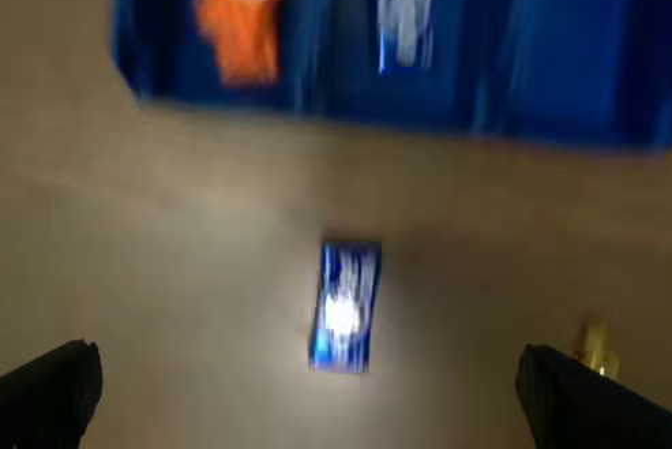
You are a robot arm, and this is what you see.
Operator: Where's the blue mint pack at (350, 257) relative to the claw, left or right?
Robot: right
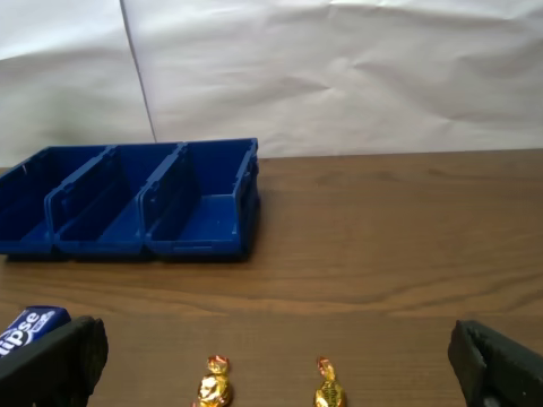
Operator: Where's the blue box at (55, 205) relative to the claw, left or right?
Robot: left
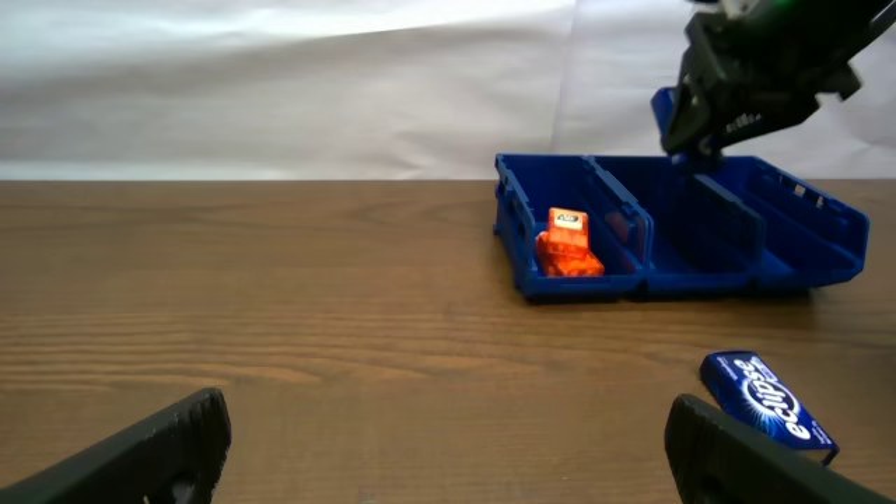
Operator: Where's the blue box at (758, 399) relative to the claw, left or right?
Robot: right
